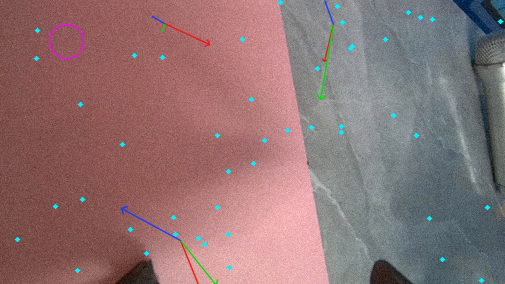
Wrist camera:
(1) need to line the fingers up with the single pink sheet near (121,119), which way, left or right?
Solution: Left.
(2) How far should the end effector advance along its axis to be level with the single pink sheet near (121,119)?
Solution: Around 2.5 cm.
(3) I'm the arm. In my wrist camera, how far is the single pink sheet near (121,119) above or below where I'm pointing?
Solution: Up 5.4 cm.
